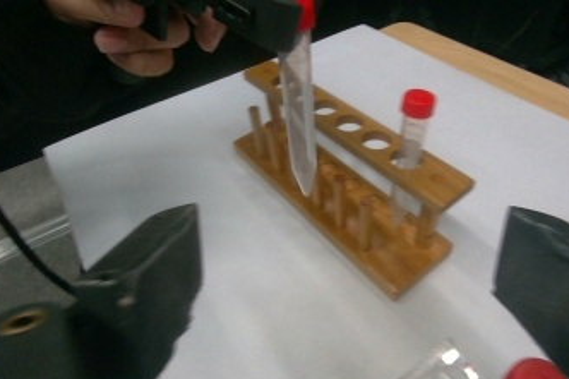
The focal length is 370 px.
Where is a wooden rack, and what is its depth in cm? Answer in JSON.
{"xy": [393, 251], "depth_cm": 29.8}
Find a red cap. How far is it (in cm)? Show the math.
Location: (419, 98)
Edges: (403, 103), (436, 103)
Apparent size = 436 - 403 = 33 px
True size ≈ 2.0 cm
Distance = focal length × true size / apparent size = 370 × 2.0 / 33 = 22.4 cm
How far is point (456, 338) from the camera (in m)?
0.26
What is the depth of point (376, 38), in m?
0.58
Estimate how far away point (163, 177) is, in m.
0.40
